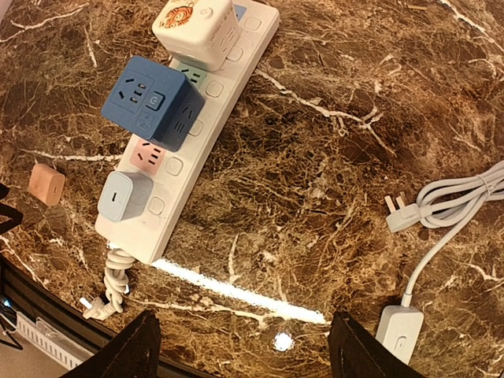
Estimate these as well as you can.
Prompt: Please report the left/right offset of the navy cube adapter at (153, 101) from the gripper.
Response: 69 millimetres left.

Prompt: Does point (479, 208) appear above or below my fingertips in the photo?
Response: Above.

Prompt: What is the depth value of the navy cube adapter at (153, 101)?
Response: 188 millimetres.

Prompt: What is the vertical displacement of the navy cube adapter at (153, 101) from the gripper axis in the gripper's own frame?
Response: 66 millimetres up.

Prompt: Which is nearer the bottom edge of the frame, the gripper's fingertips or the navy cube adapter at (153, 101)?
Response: The gripper's fingertips.

